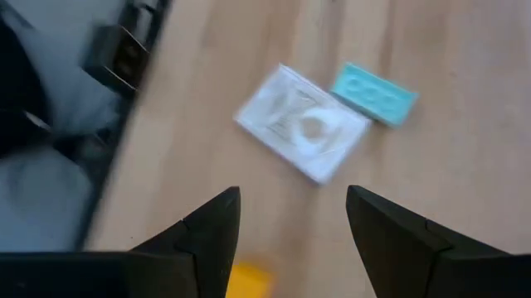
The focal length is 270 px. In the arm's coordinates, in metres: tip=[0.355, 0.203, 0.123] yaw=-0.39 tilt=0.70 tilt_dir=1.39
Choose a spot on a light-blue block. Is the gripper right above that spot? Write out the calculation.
Light-blue block: at (373, 95)
Where the gripper would land: (303, 218)
Gap right in the image ≈ 0.062 m
Gap up in the image ≈ 0.097 m
Image right, in the arm's axes = (cos(yaw), sin(yaw)) = (cos(-0.39), sin(-0.39)) = (0.925, -0.380)
Image up, in the arm's axes = (-sin(yaw), cos(yaw)) = (0.380, 0.925)
Move = gap right × image right + gap up × image up = 0.062 × (0.925, -0.380) + 0.097 × (0.380, 0.925) = (0.094, 0.066) m
Goal = tip + move = (0.355, 0.203) + (0.094, 0.066) = (0.449, 0.269) m
Length of the move = √(0.094² + 0.066²) = 0.115 m
Lined up (within 0.02 m)? 0.115 ≥ 0.02, so no
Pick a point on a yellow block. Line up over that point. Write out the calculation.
Yellow block: at (250, 281)
Where the gripper would land: (303, 218)
Gap right in the image ≈ -0.040 m
Gap up in the image ≈ -0.045 m
Image right, in the arm's axes = (cos(yaw), sin(yaw)) = (cos(-0.39), sin(-0.39)) = (0.925, -0.380)
Image up, in the arm's axes = (-sin(yaw), cos(yaw)) = (0.380, 0.925)
Move = gap right × image right + gap up × image up = -0.040 × (0.925, -0.380) + (-0.045) × (0.380, 0.925) = (-0.054, -0.026) m
Goal = tip + move = (0.355, 0.203) + (-0.054, -0.026) = (0.301, 0.177) m
Length of the move = √((-0.054)² + (-0.026)²) = 0.060 m
Lined up to begin with (within 0.02 m)? 0.060 ≥ 0.02, so no
